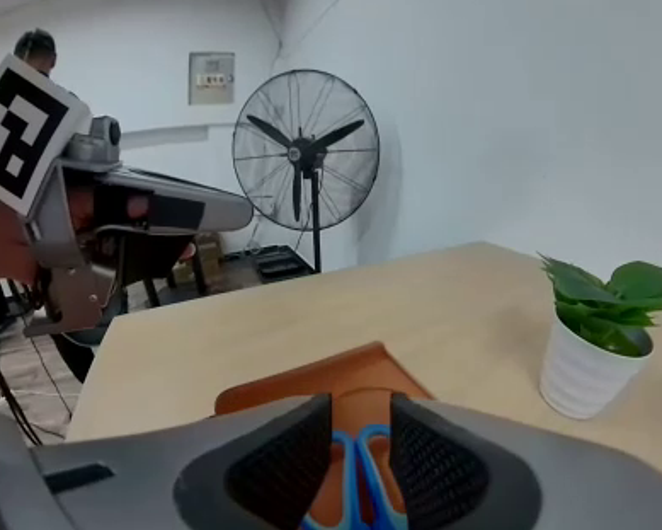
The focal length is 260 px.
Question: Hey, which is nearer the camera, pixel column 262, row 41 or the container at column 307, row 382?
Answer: The container at column 307, row 382

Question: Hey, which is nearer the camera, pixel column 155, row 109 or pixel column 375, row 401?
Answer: Pixel column 375, row 401

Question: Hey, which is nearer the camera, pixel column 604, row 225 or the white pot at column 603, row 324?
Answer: The white pot at column 603, row 324

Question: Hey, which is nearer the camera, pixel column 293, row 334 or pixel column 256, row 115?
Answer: Pixel column 293, row 334

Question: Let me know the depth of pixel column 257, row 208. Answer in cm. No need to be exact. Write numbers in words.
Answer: One hundred thirty-two centimetres

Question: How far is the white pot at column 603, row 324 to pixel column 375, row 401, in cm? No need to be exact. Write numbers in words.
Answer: Twenty centimetres

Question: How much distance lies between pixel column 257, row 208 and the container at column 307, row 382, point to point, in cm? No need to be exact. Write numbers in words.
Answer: One hundred twenty-five centimetres

